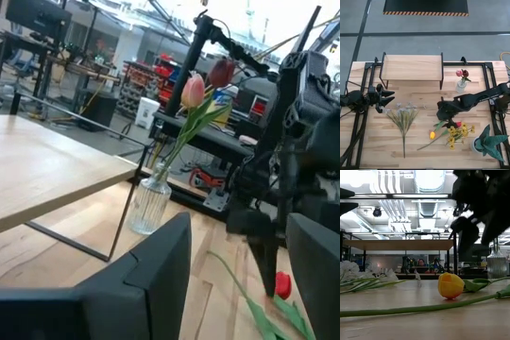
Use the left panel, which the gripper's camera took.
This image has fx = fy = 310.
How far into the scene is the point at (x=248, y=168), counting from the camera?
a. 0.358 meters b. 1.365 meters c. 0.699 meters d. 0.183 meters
c
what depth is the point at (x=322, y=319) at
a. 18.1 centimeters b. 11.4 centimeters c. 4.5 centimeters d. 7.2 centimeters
d
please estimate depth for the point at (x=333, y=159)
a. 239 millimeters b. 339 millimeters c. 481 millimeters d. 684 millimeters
b
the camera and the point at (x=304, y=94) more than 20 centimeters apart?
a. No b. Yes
b
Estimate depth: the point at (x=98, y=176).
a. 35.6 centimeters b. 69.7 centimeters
a
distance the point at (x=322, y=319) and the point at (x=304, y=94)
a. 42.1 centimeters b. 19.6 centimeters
a
